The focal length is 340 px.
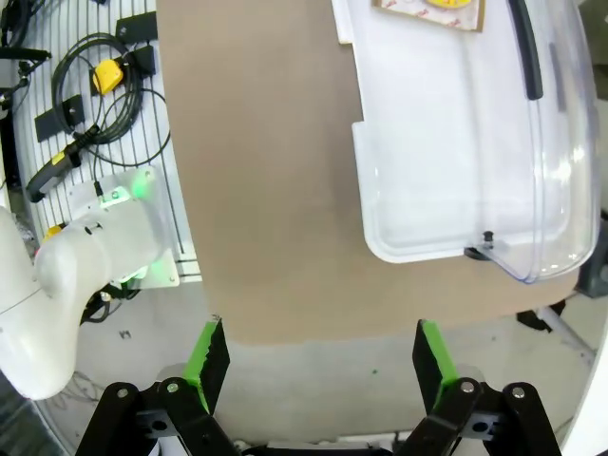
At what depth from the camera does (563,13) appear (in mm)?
311

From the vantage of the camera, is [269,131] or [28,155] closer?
[269,131]

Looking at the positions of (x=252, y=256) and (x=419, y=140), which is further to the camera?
(x=252, y=256)

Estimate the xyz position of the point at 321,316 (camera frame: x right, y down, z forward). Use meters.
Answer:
(0.024, 0.118, 0.493)

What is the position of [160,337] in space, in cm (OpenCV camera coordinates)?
(-69.8, 48.9, 151.4)

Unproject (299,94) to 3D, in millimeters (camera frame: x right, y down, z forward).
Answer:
(-7, -178, 410)

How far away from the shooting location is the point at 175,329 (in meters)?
1.50

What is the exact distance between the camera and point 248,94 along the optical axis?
415 millimetres

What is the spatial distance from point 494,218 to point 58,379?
0.61m

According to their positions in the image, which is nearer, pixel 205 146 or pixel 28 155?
pixel 205 146

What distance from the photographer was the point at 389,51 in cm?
37.7

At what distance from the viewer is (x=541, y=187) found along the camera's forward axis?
23.8 centimetres

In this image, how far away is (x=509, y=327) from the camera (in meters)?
1.39

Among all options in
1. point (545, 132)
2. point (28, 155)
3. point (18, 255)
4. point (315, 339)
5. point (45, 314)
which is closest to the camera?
point (18, 255)

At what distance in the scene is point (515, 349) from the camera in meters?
1.41

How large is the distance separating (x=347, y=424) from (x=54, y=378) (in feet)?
5.11

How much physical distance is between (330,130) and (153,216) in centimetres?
38.7

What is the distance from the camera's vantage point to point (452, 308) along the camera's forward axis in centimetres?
47.2

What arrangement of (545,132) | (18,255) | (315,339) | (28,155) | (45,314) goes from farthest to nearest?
1. (28,155)
2. (315,339)
3. (545,132)
4. (45,314)
5. (18,255)

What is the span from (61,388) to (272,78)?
19.29 inches

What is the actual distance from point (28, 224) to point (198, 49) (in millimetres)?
637

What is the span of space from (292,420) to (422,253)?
59.04 inches

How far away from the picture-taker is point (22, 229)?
64.8 cm
